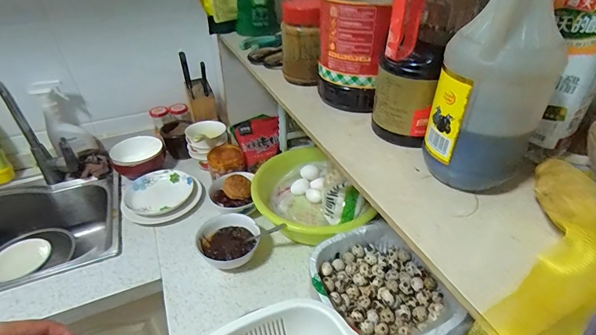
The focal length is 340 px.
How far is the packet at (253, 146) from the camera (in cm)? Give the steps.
Opposite edges: (233, 124), (254, 172)
Real size ≈ 14.7 cm
Size in the image = √((254 - 233)² + (172 - 124)²) = 52 px
Distance from the camera = focal length × real size / size in the image = 340 × 14.7 / 52 = 96.1 cm
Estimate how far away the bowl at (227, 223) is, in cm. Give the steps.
Opposite edges: (194, 241), (259, 241)
Real size ≈ 14.5 cm
Size in the image = 259 - 194 = 65 px
Distance from the camera = focal length × real size / size in the image = 340 × 14.5 / 65 = 75.8 cm
